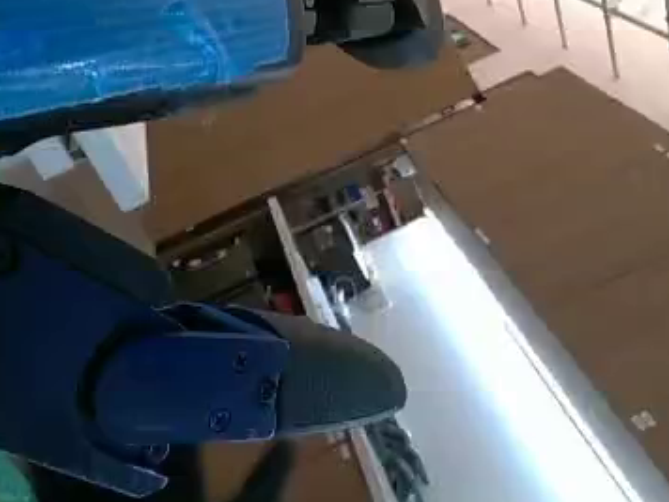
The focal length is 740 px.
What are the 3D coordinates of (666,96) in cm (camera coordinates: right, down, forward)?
(143.8, -67.2, 321.8)

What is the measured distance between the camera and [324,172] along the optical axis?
10.943 ft

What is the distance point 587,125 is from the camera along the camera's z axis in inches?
112.19

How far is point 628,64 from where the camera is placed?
11.345ft

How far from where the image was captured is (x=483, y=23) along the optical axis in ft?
14.17

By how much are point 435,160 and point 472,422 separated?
3.771 ft

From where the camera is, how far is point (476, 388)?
2.43 m

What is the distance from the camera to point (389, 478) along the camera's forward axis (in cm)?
222.4

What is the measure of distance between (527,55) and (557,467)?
7.929ft

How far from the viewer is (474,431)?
2315 millimetres

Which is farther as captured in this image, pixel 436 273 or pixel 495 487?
pixel 436 273

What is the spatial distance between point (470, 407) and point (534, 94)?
143.5cm

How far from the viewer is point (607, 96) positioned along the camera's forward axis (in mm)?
2929

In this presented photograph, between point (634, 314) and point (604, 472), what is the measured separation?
44.5cm

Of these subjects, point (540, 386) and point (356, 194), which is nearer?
point (540, 386)

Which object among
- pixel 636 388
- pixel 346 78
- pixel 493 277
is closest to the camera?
pixel 636 388

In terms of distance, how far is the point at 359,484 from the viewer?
198.3 cm

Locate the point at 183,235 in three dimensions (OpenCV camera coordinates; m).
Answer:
(-0.694, -0.071, 3.359)

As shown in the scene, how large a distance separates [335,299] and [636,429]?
128.9 cm

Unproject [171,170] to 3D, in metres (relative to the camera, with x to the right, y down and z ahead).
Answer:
(-0.771, -0.385, 3.455)

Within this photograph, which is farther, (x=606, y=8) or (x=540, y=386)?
(x=606, y=8)

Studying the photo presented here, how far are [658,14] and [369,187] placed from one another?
5.008ft

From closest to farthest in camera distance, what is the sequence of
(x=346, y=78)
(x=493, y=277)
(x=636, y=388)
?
(x=636, y=388)
(x=493, y=277)
(x=346, y=78)
